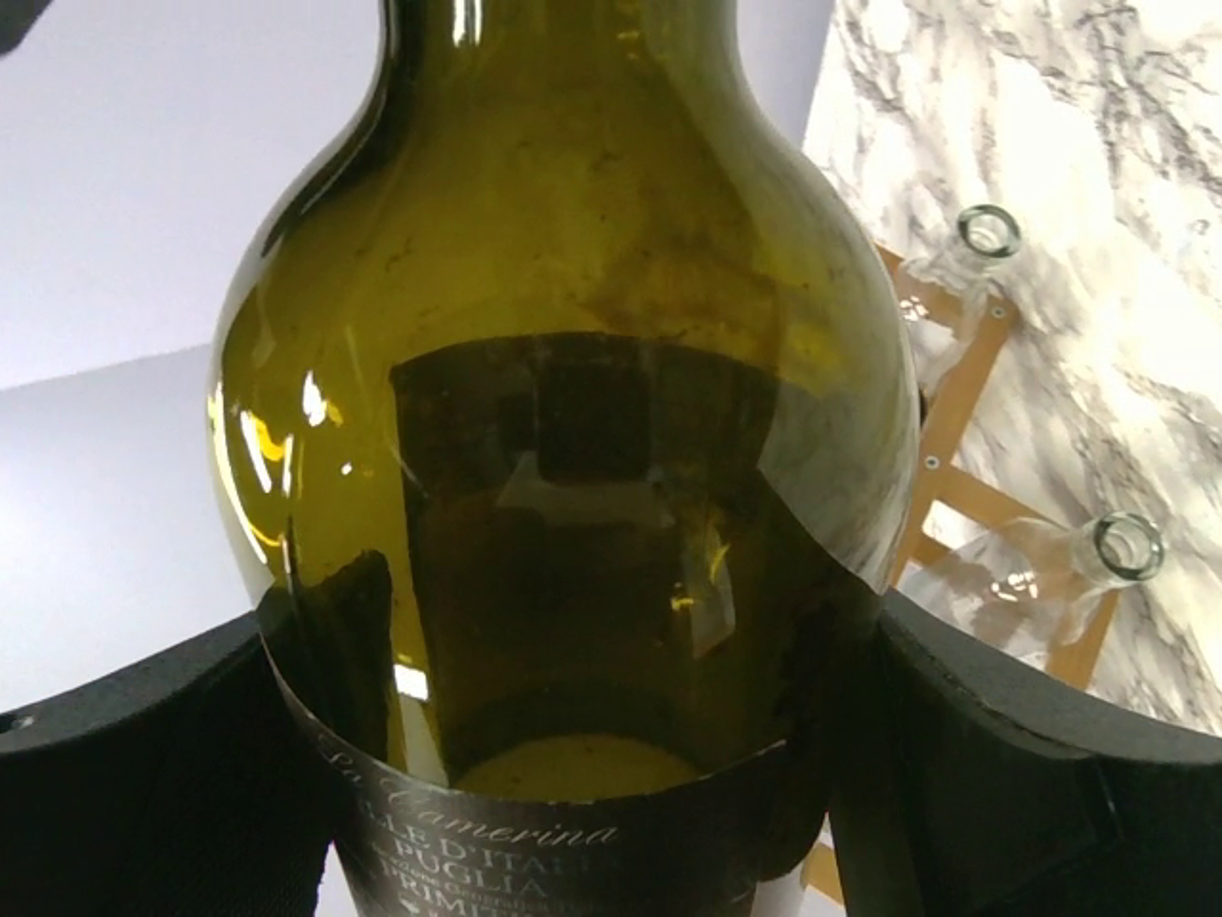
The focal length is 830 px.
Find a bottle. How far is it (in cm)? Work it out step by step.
Position in the image: (1012, 587)
Edge pixels: (1008, 522), (1074, 641)
Size in the image = sqrt((1074 - 1008)^2 + (641 - 522)^2) = 136 px
Physical size: about 6.7 cm
Distance = focal length * physical size / size in the image = 830 * 6.7 / 136 = 40.9 cm
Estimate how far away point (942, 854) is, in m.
0.084
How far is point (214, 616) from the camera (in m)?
0.694
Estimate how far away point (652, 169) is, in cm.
6.3
